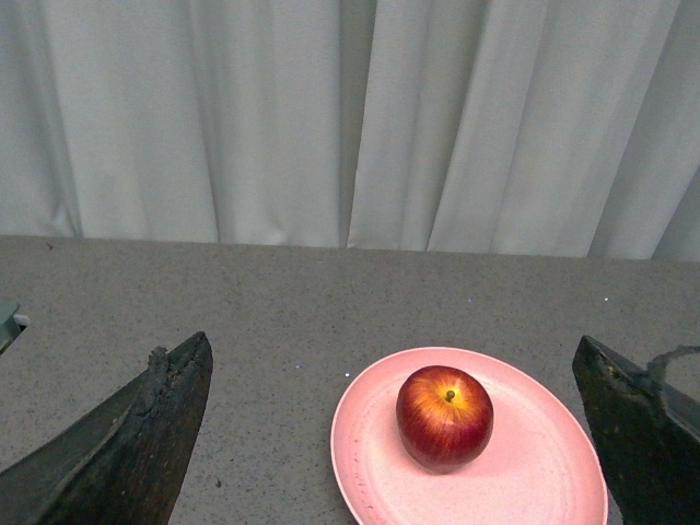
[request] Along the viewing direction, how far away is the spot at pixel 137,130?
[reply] 576 millimetres
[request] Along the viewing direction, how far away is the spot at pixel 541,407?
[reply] 418 millimetres
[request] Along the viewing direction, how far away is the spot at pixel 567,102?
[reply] 571 millimetres
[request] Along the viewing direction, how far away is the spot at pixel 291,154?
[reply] 601 millimetres
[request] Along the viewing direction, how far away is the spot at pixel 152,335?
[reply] 501 millimetres
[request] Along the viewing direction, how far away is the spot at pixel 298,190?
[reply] 632 millimetres
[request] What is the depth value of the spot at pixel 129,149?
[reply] 595 millimetres
